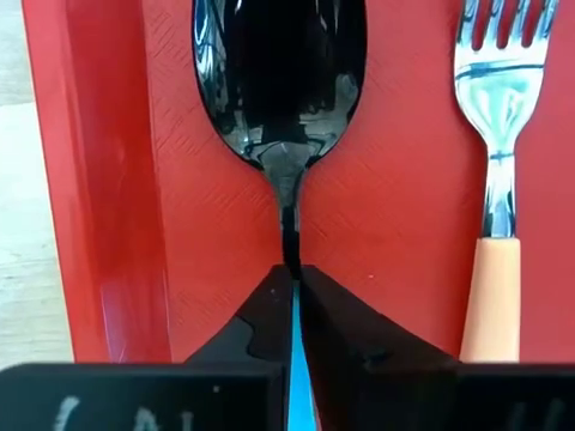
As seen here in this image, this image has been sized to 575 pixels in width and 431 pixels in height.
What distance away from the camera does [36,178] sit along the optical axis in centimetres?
11.2

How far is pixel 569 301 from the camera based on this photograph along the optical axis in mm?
133

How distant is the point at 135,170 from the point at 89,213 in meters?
0.018

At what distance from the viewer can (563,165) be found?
0.124 meters

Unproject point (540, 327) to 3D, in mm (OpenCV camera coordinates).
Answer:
(84, 37, 135)

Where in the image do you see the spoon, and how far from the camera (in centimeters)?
[283, 83], 10.1 centimeters

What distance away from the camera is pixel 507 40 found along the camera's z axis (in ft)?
0.372

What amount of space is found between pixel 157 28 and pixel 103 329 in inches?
3.30

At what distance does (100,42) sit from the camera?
0.315 feet

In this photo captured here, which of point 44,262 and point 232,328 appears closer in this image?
point 232,328

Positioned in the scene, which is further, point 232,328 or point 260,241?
point 260,241

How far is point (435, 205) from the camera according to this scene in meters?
0.123

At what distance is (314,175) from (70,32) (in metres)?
0.074

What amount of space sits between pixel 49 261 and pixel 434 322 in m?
0.126

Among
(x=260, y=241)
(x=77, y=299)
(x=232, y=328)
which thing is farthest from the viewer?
(x=260, y=241)

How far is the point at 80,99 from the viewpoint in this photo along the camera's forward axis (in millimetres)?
92

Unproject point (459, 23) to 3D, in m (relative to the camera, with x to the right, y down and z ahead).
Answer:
(0.048, -0.054, 0.112)

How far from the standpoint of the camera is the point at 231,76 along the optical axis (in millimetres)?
100
